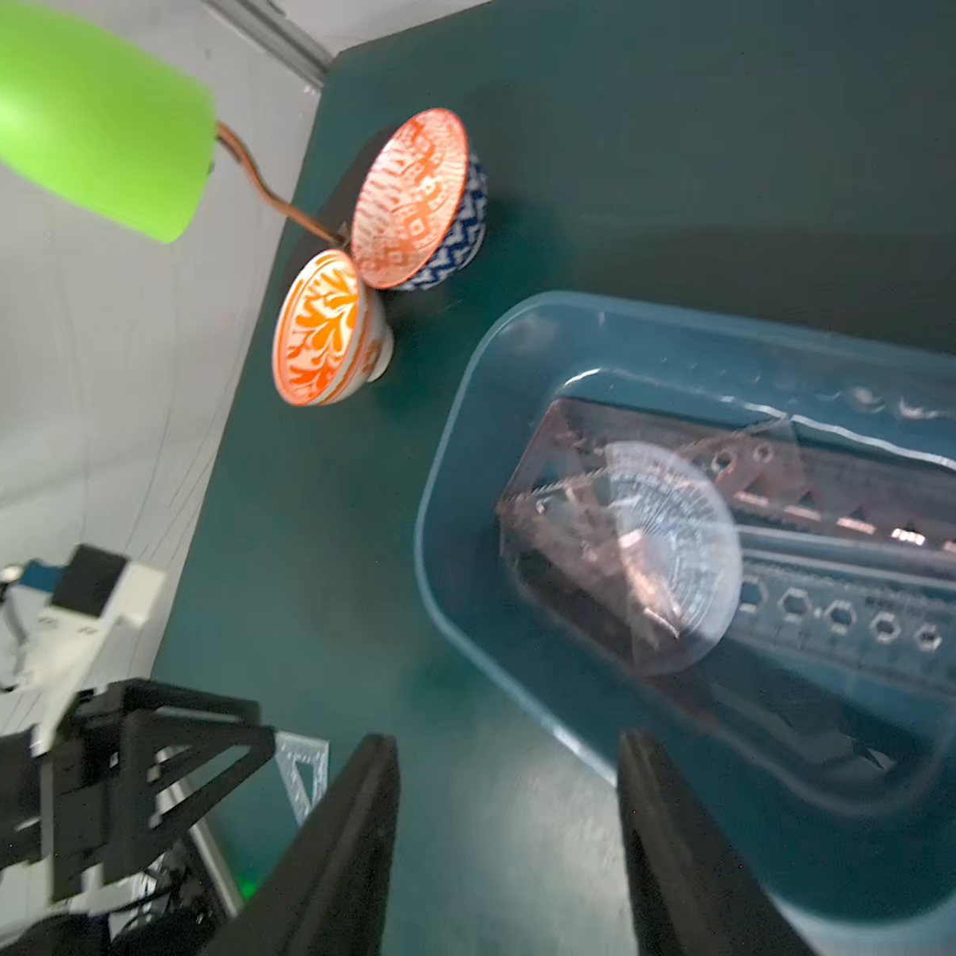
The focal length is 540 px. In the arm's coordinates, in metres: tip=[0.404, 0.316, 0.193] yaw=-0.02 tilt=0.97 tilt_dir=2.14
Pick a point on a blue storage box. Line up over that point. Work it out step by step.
Blue storage box: at (883, 834)
Where the gripper would land: (491, 774)
Error right in the image ~ 0.039 m
Error up in the image ~ -0.040 m
Image right, in the arm's axes = (cos(yaw), sin(yaw)) = (cos(-0.02), sin(-0.02)) = (1.000, -0.020)
Image up, in the arm's axes = (-sin(yaw), cos(yaw)) = (0.020, 1.000)
Move = error right * image right + error up * image up = 0.039 * (1.000, -0.020) + (-0.040) * (0.020, 1.000) = (0.038, -0.041) m
Target = tip + move = (0.404, 0.316) + (0.038, -0.041) = (0.442, 0.275) m
Length of the move = sqrt(0.038**2 + (-0.041)**2) = 0.056 m
Lined up already (within 0.02 m)? 0.056 >= 0.02, so no
